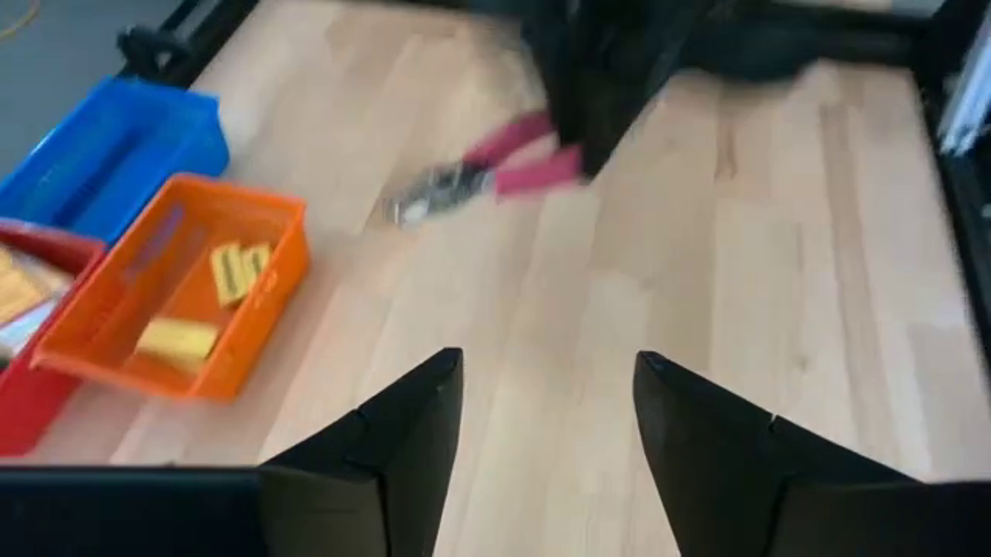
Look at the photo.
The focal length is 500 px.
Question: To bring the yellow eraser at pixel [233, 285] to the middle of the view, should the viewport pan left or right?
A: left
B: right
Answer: A

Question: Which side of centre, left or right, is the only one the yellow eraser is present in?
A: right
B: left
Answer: B

